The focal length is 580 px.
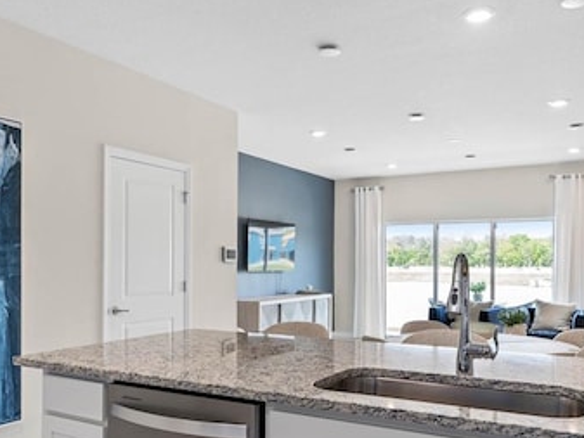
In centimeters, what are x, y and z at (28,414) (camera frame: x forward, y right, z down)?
(332, -154, 115)

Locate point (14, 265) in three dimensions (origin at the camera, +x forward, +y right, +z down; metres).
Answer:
(3.25, -1.56, 0.27)

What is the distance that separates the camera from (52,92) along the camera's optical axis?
3.61 metres

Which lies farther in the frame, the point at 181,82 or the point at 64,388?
the point at 181,82

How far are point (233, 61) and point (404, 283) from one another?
569 centimetres

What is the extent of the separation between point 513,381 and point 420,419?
1.61ft

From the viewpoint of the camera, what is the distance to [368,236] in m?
8.94

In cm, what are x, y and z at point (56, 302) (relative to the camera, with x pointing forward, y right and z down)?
(353, -144, 51)

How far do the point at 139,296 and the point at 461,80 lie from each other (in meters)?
2.78

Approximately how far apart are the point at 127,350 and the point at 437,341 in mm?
1696

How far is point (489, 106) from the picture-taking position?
4969mm

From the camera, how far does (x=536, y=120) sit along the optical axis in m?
5.42

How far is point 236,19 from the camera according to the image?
10.9 ft

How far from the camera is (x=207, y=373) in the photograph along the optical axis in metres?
1.75

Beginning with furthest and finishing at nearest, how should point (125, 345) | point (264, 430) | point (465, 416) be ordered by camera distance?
point (125, 345) > point (264, 430) > point (465, 416)

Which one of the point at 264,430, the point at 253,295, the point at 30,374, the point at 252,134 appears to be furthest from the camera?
the point at 253,295

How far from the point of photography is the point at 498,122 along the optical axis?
5.49 meters

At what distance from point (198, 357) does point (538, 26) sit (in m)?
2.64

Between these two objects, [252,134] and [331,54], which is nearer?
[331,54]

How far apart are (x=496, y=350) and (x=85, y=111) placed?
2.98m

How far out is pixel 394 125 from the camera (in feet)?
18.5

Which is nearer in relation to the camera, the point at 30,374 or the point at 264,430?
the point at 264,430

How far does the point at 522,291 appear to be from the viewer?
794 cm
